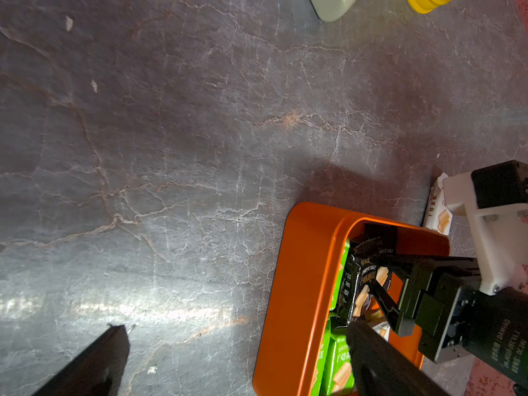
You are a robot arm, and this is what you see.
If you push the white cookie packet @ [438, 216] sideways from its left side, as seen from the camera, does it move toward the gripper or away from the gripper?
away from the gripper
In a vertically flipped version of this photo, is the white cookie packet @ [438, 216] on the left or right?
right
